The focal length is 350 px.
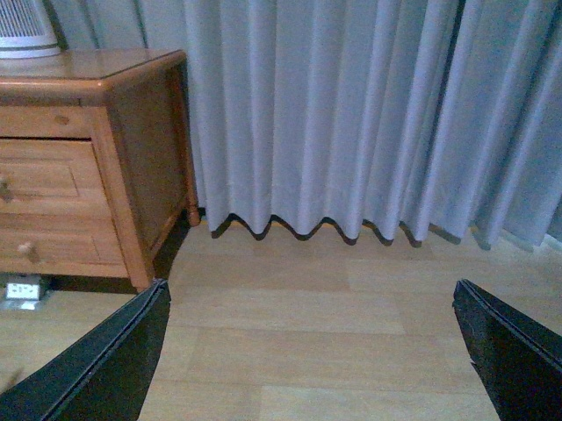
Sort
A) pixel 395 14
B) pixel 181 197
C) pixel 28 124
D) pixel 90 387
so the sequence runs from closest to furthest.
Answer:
1. pixel 90 387
2. pixel 28 124
3. pixel 395 14
4. pixel 181 197

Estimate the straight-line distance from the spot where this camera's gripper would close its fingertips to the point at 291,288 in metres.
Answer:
0.814

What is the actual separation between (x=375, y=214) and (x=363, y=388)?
43.2 cm

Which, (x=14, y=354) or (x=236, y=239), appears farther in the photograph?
(x=236, y=239)

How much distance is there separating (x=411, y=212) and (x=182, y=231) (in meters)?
0.687

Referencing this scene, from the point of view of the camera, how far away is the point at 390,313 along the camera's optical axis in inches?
32.31

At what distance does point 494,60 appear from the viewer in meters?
0.731

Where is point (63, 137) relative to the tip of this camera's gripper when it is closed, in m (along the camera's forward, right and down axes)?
(0.472, -0.367, -0.151)

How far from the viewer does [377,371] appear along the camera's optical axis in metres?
0.682

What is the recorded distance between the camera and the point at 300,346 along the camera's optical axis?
2.410 ft

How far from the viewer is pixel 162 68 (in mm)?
691

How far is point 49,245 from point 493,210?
3.335ft

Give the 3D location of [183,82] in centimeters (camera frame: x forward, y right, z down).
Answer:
(83.7, -23.6, -31.7)

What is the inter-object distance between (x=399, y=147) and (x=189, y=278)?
62.3cm

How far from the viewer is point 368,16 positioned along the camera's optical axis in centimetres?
71.0

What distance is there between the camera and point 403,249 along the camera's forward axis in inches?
40.97

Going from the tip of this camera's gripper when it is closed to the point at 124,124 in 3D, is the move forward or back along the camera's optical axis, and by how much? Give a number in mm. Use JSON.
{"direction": "forward", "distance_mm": 491}

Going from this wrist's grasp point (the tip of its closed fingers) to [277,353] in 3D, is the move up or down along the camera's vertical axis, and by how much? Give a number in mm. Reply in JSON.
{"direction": "down", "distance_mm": 265}

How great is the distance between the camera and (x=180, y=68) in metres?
0.816

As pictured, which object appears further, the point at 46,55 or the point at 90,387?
the point at 46,55

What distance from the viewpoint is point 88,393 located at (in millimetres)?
65

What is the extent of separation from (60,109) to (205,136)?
35.5 centimetres

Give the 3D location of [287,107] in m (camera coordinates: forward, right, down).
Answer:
(0.842, 0.015, -0.259)

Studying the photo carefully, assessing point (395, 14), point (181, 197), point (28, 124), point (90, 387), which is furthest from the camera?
point (181, 197)

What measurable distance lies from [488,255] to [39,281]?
3.905 ft

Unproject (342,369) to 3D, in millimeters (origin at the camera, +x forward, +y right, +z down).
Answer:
(686, 121, 306)

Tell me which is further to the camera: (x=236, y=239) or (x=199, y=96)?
(x=236, y=239)
